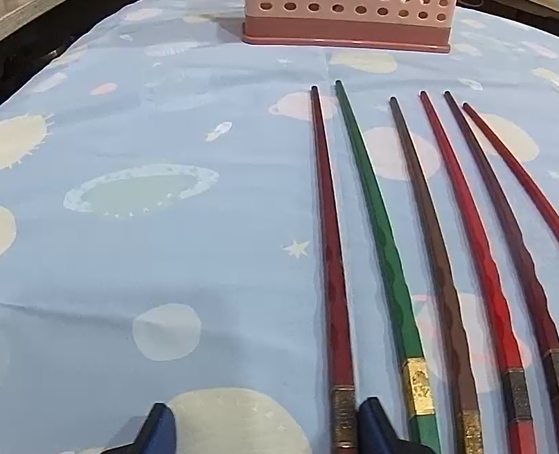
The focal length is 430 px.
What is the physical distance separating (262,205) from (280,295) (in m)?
0.05

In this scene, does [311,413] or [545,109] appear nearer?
[311,413]

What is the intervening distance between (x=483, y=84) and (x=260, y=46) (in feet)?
0.58

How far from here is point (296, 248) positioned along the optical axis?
6.61 inches

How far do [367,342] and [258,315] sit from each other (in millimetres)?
39

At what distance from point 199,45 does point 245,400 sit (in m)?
0.30

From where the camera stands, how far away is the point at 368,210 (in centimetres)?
18.4

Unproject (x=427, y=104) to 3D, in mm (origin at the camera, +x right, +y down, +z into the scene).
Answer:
(94, -81, 255)

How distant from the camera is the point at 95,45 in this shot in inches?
13.71

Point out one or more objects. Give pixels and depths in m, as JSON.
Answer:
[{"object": "green chopstick", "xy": [383, 259], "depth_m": 0.161}, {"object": "tabletop", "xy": [122, 279], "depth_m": 0.155}, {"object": "dark red chopstick", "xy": [334, 293], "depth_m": 0.150}]

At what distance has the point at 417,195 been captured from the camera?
192 mm

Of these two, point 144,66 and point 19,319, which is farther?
point 144,66

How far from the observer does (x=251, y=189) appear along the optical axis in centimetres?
19.3

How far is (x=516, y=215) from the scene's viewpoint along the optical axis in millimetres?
187

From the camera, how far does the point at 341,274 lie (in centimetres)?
15.6

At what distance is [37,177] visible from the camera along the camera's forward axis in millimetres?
205

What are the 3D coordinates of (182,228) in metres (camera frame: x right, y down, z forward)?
(-0.040, 0.000, 0.175)

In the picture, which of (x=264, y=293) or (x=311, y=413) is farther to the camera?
(x=264, y=293)
